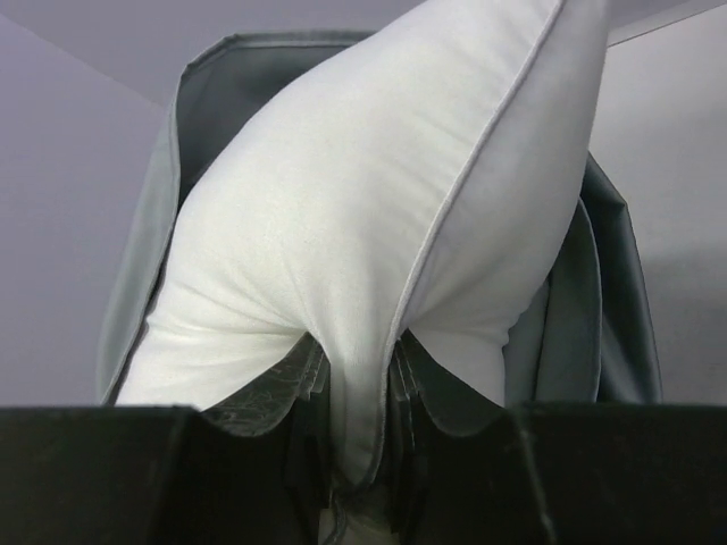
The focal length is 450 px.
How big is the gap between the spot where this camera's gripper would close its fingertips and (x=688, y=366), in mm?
379

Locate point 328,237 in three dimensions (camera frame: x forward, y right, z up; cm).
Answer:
(11.6, -0.8, 0.9)

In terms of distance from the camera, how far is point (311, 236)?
11.8 centimetres

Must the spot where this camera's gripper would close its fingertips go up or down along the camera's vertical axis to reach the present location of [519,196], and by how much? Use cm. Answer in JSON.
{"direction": "up", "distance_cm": 4.1}

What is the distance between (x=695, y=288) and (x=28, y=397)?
0.84 metres

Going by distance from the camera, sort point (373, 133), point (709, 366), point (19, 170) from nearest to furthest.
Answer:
1. point (373, 133)
2. point (709, 366)
3. point (19, 170)

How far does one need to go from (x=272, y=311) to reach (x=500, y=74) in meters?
0.10

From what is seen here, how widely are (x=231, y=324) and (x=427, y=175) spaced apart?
72mm

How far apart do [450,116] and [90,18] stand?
743 mm

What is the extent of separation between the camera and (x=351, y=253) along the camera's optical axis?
0.372 ft

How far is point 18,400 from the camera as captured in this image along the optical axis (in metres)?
0.63

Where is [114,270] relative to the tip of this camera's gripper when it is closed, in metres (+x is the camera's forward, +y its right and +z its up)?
(0.603, -0.415, 0.019)

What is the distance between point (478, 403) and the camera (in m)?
0.07

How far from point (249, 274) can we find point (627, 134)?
1.676ft

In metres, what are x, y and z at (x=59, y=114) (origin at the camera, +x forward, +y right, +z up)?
(0.710, -0.484, 0.252)

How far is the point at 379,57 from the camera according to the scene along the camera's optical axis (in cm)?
14.1

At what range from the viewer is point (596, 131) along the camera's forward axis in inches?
20.26

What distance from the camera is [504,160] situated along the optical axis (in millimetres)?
129

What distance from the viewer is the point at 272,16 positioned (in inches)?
23.78

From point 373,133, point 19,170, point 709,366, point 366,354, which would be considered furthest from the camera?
point 19,170

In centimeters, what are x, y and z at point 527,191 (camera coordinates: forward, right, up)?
(13.3, 5.0, 2.4)

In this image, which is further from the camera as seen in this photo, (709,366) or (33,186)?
(33,186)

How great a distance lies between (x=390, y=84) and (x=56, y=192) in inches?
29.45

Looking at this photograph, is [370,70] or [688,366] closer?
[370,70]

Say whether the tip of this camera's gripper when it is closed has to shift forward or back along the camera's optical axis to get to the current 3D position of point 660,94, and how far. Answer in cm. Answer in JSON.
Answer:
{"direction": "forward", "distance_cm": 33.2}

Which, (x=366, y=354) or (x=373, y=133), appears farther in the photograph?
(x=373, y=133)

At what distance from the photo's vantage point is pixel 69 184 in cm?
71.1
